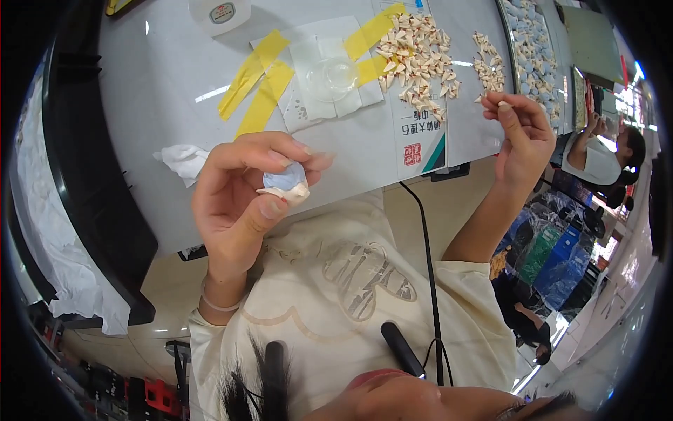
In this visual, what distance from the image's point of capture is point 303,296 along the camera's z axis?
207 mm

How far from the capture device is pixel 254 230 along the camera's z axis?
0.380ft

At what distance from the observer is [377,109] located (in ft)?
0.596

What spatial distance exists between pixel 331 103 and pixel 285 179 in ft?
0.301

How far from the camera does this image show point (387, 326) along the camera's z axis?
0.176m

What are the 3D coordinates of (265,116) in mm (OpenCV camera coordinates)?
(-58, -71, 155)

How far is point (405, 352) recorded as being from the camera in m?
0.154

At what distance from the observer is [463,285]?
0.780 ft

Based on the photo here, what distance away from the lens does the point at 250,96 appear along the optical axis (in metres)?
0.144

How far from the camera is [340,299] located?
0.677 feet

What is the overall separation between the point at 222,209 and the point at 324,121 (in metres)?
0.108

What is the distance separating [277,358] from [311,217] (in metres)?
0.195

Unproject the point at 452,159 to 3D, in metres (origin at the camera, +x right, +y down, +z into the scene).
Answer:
(0.140, -0.056, 0.232)

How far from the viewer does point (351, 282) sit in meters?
0.223

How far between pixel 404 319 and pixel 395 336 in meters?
0.023

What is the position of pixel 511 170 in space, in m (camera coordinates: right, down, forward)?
(0.177, -0.037, 0.165)

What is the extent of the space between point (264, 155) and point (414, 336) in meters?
0.194
